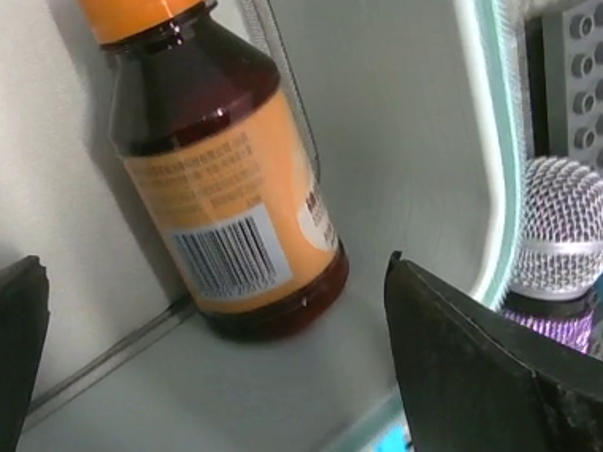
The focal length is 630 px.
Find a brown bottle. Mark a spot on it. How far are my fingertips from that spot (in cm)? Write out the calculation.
Where the fingertips would meet: pixel (215, 272), depth ≈ 14.9 cm
Brown bottle: pixel (205, 135), depth ≈ 14.1 cm
Forward = object depth − fingertip depth = 14.1 − 14.9 = -0.8 cm
Right of the fingertips ≈ -0.2 cm
Down from the fingertips ≈ -3.2 cm
Distance = √(forward² + right² + down²) = √((-0.8)² + (-0.2)² + (-3.2)²) = 3.3 cm
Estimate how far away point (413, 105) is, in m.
0.150
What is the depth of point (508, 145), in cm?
13.9
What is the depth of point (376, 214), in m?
0.175
